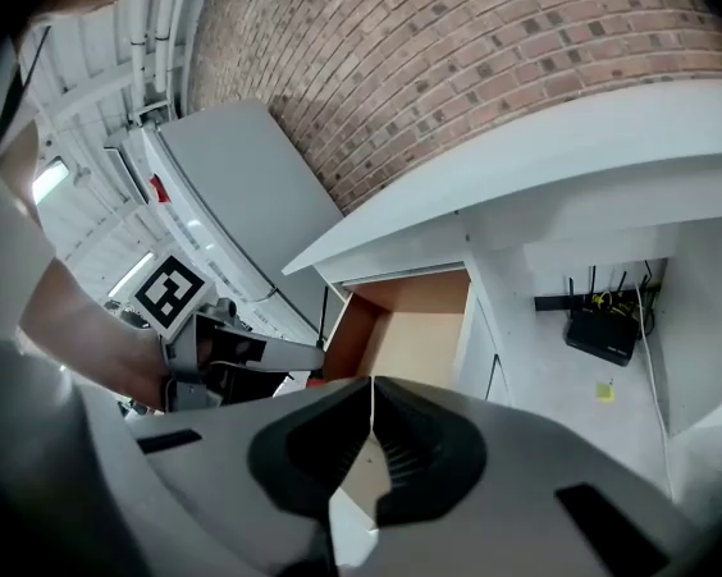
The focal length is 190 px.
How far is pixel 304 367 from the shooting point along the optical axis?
0.580 ft

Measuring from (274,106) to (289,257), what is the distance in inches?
32.82

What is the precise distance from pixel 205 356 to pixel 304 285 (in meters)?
0.672

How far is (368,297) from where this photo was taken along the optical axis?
444 millimetres

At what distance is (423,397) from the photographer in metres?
0.078

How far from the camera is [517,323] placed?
32.5 cm

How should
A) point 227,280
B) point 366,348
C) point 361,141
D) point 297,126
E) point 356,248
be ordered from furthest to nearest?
point 227,280, point 297,126, point 361,141, point 366,348, point 356,248

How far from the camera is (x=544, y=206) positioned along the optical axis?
11.1 centimetres

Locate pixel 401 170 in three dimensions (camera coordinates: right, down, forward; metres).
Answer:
(0.157, -0.468, 0.685)

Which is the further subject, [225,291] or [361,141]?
[225,291]

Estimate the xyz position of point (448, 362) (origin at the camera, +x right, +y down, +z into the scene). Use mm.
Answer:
(145, 126, 298)

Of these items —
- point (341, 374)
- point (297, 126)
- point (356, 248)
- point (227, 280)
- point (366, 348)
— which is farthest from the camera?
point (227, 280)

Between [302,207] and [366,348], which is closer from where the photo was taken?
[366,348]

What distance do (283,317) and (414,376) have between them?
59.3cm

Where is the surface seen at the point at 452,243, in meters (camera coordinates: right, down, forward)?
(0.097, -0.047, 0.189)

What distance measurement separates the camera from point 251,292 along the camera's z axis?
78.9cm

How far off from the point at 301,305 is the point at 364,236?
0.668 metres

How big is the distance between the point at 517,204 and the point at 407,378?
323 millimetres

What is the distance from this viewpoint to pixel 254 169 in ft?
2.216

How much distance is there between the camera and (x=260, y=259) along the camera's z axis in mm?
690

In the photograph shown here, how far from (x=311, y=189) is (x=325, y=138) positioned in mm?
251

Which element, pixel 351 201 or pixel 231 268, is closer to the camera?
pixel 231 268

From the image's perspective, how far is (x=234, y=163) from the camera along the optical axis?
62.1cm
